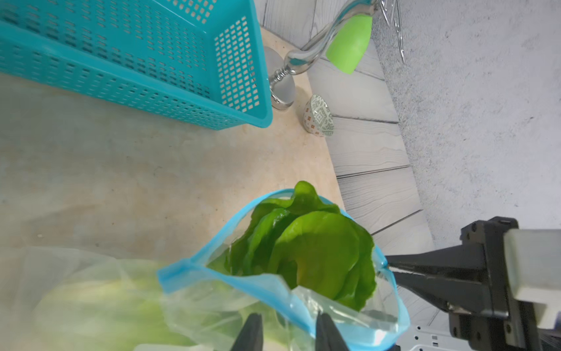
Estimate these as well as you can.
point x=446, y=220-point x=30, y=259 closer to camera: point x=30, y=259
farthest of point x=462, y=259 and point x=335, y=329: point x=462, y=259
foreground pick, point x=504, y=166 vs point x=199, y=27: point x=199, y=27
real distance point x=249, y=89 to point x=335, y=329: 36cm
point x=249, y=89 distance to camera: 38cm
